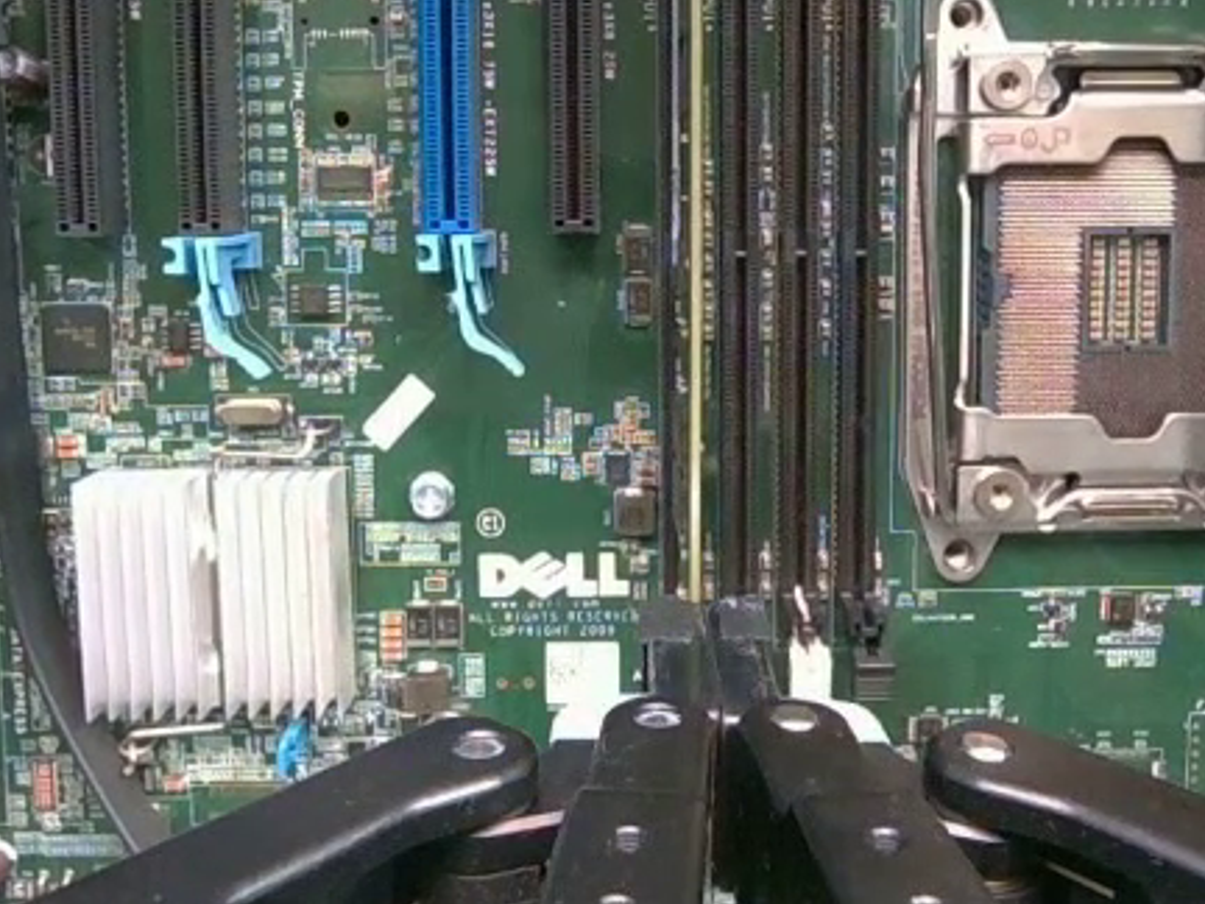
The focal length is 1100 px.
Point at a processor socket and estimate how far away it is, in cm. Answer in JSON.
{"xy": [1122, 216], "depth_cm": 19.2}
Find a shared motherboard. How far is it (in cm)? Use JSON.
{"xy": [695, 104], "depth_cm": 18.9}
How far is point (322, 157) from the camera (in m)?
0.19
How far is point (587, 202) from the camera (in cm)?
18.8
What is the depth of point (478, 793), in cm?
9.4
